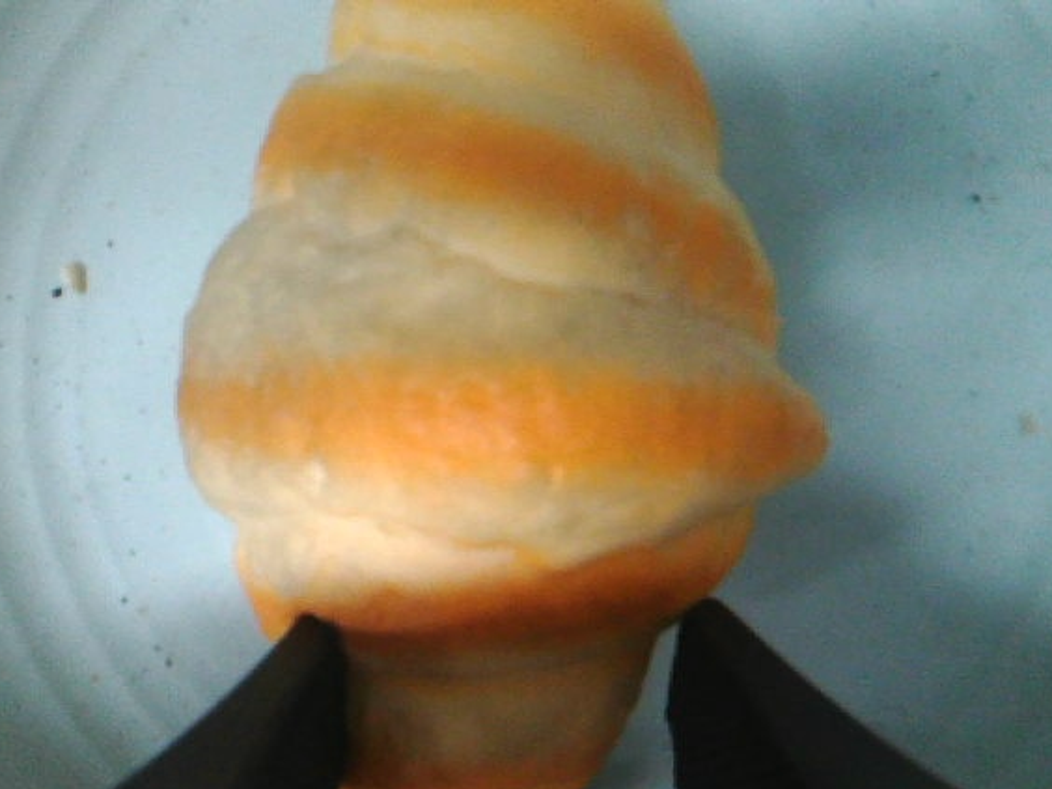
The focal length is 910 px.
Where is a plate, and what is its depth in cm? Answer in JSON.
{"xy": [914, 144], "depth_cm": 14.4}
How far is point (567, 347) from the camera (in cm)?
9.3
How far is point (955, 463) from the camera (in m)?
0.138
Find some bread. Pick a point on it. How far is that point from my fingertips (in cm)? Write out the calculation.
Where the fingertips would meet: pixel (520, 676), depth ≈ 11.7 cm
Bread: pixel (493, 415), depth ≈ 9.0 cm
Ahead = object depth − fingertip depth = 9.0 − 11.7 = -2.7 cm
Right of the fingertips ≈ -0.3 cm
Down from the fingertips ≈ -3.3 cm
Distance = √(ahead² + right² + down²) = √((-2.7)² + (-0.3)² + (-3.3)²) = 4.3 cm
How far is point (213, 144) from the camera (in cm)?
15.0
